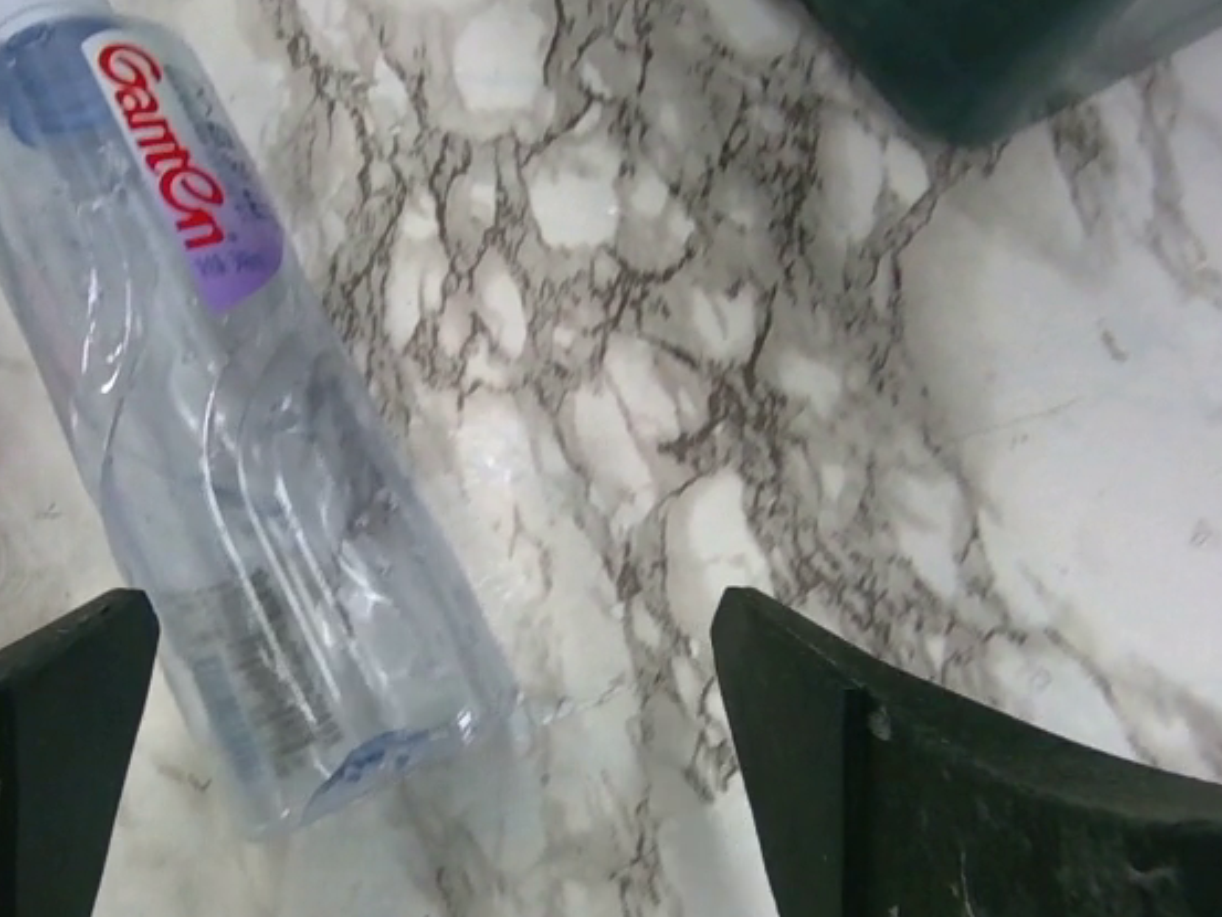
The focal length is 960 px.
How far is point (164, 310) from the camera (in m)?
0.168
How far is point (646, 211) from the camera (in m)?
0.229
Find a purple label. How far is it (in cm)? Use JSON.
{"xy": [199, 171], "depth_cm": 17.2}
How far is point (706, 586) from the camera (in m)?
0.207
